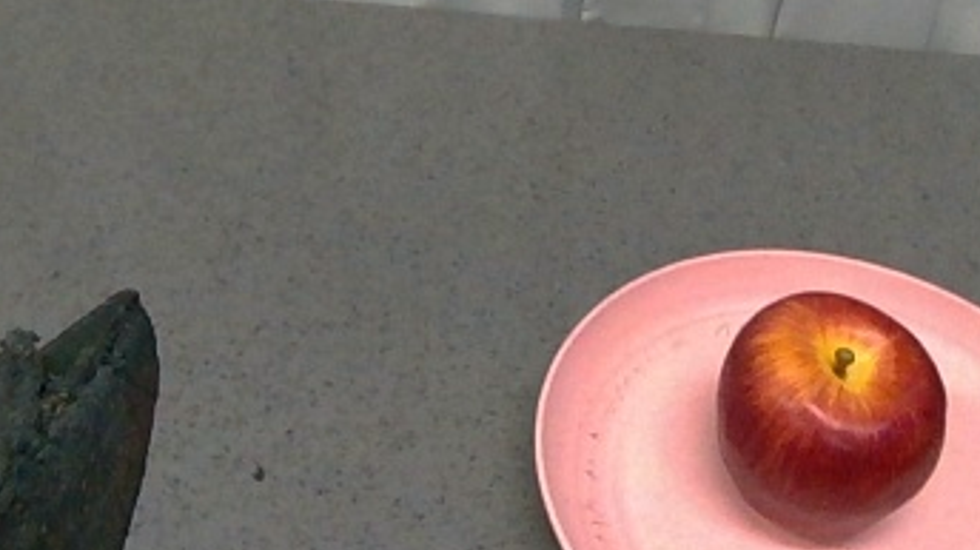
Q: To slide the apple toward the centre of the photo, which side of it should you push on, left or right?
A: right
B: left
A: A
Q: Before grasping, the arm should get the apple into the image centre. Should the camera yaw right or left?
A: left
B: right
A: B
